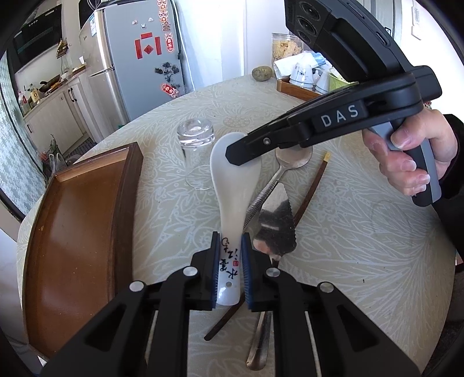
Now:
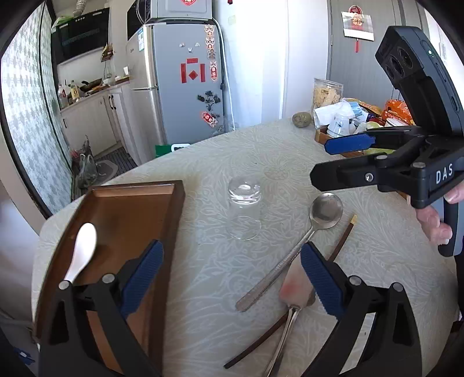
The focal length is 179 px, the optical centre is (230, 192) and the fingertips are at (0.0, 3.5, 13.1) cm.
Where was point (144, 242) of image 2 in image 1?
[103, 211]
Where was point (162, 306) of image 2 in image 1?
[126, 276]
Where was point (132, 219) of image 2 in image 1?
[92, 193]
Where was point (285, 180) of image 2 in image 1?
[246, 126]
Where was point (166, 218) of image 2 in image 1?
[122, 180]
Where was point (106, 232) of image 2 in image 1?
[70, 213]
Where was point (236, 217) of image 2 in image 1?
[197, 167]
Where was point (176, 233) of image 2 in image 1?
[136, 196]
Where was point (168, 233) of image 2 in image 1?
[124, 194]
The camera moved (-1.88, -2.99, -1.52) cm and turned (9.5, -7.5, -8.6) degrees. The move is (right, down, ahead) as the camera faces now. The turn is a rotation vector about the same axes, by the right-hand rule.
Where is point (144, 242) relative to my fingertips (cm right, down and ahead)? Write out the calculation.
Same point in image 1: (103, 211)
Lens distortion: too large to triangulate
Depth by eye ~ 19.0 cm
Right of the camera ~ -10.3 cm
Down from the camera ~ 6.0 cm
Offset = (right, down, depth) - fingertips = (-10.3, 6.0, 19.0) - (0.0, 3.5, 13.1) = (-10.3, 2.5, 5.9) cm
Would closing now pinch that exact spot? no
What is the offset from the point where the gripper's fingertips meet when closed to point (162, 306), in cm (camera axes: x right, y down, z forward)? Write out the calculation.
Same point in image 1: (126, 276)
Lens distortion: too large to triangulate
Depth by eye ~ 13.6 cm
Right of the camera ~ -6.5 cm
Down from the camera ~ 10.9 cm
Offset = (right, down, depth) - fingertips = (-6.5, 10.9, 13.6) - (0.0, 3.5, 13.1) = (-6.5, 7.4, 0.5) cm
Would closing now pinch that exact spot? no
